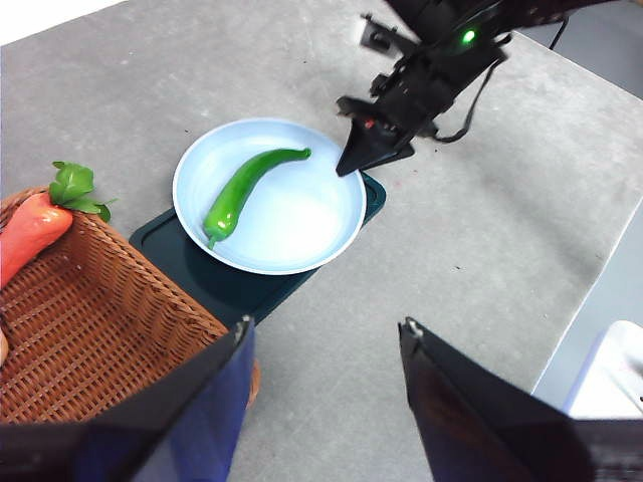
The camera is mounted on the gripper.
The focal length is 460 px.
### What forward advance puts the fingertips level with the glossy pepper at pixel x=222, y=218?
322 mm.

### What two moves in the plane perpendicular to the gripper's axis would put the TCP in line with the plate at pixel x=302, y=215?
Left by 30 mm, down by 83 mm.

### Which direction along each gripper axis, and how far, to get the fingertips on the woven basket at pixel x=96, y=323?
Left by 209 mm, down by 143 mm, forward by 247 mm.

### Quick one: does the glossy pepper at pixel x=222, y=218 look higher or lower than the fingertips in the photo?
Higher.

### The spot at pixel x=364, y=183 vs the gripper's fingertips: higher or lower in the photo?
Higher.

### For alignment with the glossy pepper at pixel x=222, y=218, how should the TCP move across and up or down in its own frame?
Left by 107 mm, down by 67 mm.

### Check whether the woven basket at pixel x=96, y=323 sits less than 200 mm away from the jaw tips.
No.

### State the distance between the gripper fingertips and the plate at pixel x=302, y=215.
394 mm.

